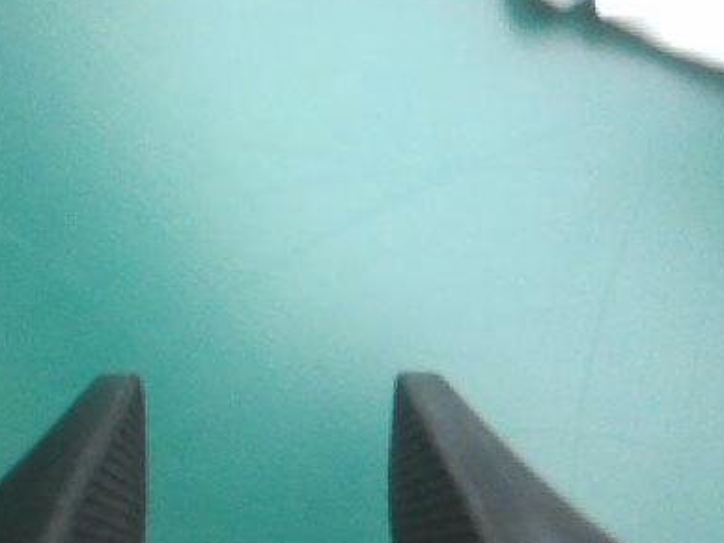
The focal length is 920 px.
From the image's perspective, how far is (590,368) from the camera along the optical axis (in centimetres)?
33.2

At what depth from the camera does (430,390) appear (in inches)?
4.42

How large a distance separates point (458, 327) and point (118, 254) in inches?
5.13

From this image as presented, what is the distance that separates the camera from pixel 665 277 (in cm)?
33.6

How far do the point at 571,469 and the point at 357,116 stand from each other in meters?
0.144

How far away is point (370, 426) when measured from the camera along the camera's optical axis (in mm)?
336

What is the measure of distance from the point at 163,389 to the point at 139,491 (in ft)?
0.764

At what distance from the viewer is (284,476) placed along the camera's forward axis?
0.337m

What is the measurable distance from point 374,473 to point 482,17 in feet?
0.566

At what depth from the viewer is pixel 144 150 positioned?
35.2 cm

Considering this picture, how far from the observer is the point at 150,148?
0.351 metres

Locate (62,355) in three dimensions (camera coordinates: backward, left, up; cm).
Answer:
(-34.6, 11.4, -3.2)

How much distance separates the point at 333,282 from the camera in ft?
1.109

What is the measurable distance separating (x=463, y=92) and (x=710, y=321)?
11.6 centimetres

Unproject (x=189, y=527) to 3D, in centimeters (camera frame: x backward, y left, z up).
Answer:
(-33.7, 6.2, -9.2)

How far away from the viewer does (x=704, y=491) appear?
0.326 metres

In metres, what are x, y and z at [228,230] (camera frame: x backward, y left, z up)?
(-0.346, 0.050, 0.015)

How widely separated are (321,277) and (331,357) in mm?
29
